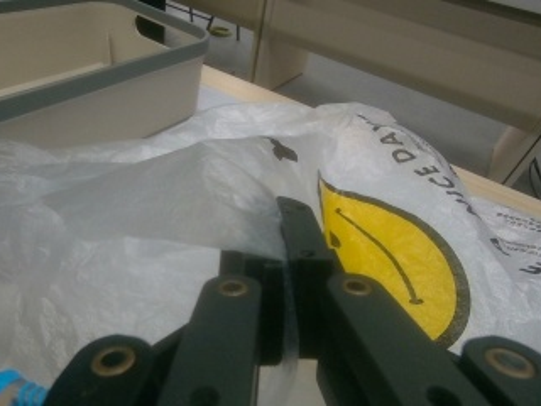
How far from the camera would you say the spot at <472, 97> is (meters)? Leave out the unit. 1.434
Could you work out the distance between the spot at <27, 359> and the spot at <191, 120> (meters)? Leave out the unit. 0.280
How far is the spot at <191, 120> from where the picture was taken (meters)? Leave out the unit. 0.403
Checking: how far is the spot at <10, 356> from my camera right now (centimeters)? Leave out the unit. 19.3
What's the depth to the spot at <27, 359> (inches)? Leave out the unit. 7.6
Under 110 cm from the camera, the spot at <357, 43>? no
